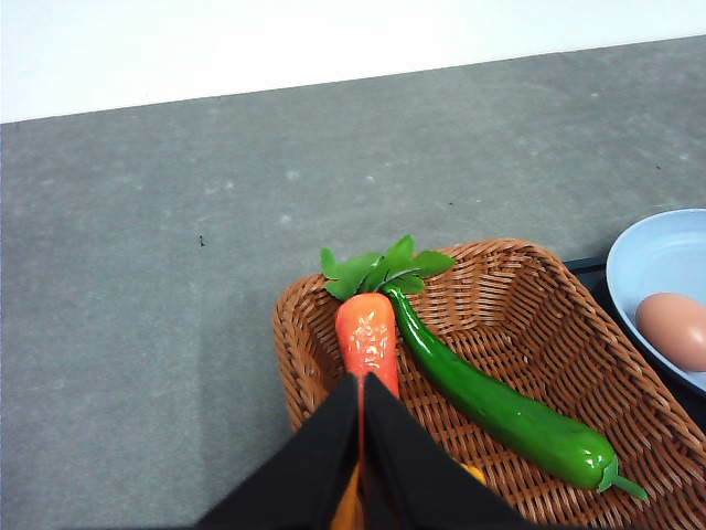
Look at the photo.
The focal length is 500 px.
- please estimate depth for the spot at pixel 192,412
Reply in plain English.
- The distance between the camera and the spot at pixel 192,412 comes out to 33.8 cm.
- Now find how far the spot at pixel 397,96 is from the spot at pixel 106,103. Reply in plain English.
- The distance separating the spot at pixel 106,103 and the spot at pixel 397,96 is roughly 37.4 cm.
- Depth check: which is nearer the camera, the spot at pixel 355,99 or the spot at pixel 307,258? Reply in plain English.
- In this photo, of the spot at pixel 355,99 and the spot at pixel 307,258, the one closer to the camera is the spot at pixel 307,258.
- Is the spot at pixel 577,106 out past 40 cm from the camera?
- Yes.
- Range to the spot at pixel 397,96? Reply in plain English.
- The distance from the camera to the spot at pixel 397,96 is 66.9 cm.
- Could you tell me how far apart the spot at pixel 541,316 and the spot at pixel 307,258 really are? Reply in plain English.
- Measured point to point, the spot at pixel 541,316 and the spot at pixel 307,258 are 20.3 cm apart.
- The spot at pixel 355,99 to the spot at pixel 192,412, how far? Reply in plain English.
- The spot at pixel 355,99 and the spot at pixel 192,412 are 46.4 cm apart.
